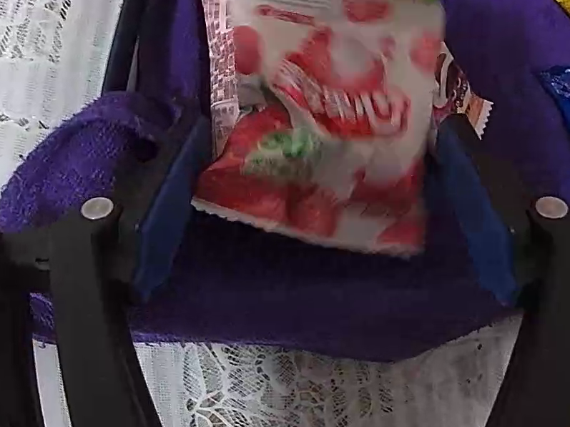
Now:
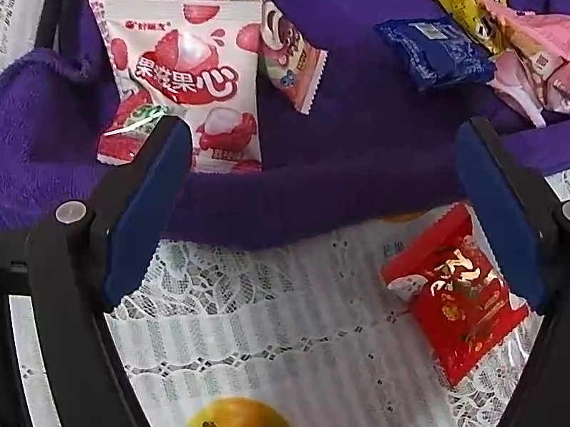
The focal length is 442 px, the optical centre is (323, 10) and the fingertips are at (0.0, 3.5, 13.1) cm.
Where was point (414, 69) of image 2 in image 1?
out of view
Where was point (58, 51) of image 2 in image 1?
[135, 86]
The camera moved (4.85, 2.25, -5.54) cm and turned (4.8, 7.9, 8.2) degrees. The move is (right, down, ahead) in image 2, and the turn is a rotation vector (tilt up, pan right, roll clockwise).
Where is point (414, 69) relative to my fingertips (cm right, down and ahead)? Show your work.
Match in image 1: out of view, so can't triangulate
Estimated depth ≈ 22.6 cm
Right of the camera = (x - centre x) · depth / focal length = (414 - 323) · 22.6 / 442 = 4.7 cm
Down from the camera = (y - centre y) · depth / focal length = (69 - 10) · 22.6 / 442 = 3.0 cm
From the fingertips = (right, down, depth) - fingertips = (4.7, 3.0, 22.6) - (0.0, 3.5, 13.1) = (4.7, -0.5, 9.5) cm
Would closing now pinch that exact spot? no
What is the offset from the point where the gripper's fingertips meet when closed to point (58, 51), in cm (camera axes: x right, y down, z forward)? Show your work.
Match in image 1: (135, 86)
Lens distortion: noticeable, but triangulation still works here
With the camera's turn undone = (135, 86) rotated by (-4.8, -7.9, -8.2) degrees = (70, 165)
Parallax in y = 165 - 51 = 114 px
Pixels from centre = 165 - 10 = 155 px
Depth = (focal length · move down - pixels from centre · move ahead) / parallax = (442 · 2.25 - 155 · (-5.54)) / 114 = (994.5 - (-858.7)) / 114 = 1853.2 / 114 = 16.3 cm
Right of the camera ≈ -11.3 cm
Down from the camera ≈ 1.8 cm
From the fingertips = (right, down, depth) - fingertips = (-11.3, 1.8, 16.3) - (0.0, 3.5, 13.1) = (-11.3, -1.7, 3.2) cm
Would closing now pinch that exact spot? no
